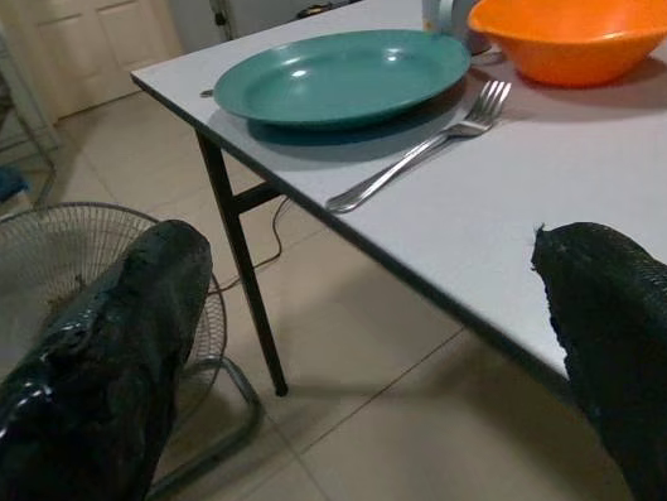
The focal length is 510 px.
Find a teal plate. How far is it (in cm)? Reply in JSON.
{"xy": [342, 81], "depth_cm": 50.4}
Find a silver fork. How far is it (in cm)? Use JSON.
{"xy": [487, 107], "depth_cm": 41.5}
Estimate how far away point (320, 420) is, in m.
0.977
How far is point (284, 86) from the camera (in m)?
0.507
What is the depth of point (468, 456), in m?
0.873
